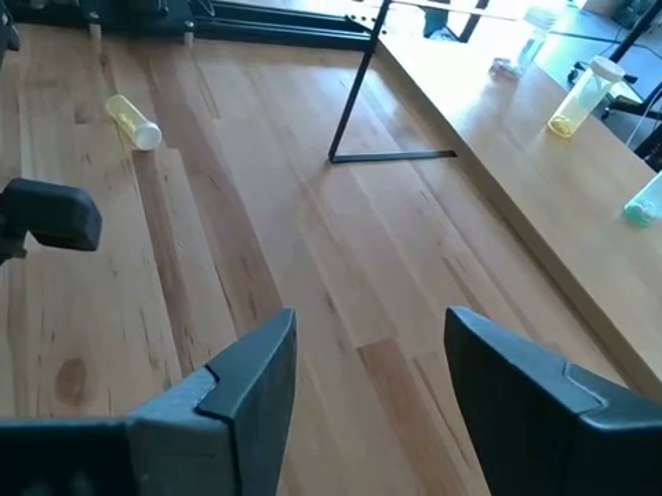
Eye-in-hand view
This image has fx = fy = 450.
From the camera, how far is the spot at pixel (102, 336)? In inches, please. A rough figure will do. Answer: 12 inches
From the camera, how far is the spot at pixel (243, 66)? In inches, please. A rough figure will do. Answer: 23 inches
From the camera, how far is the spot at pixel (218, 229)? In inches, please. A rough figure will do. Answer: 16 inches
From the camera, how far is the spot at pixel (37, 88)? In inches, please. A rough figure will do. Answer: 18 inches
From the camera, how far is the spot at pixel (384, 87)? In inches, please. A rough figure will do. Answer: 26 inches
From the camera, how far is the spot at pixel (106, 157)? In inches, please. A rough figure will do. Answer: 16 inches
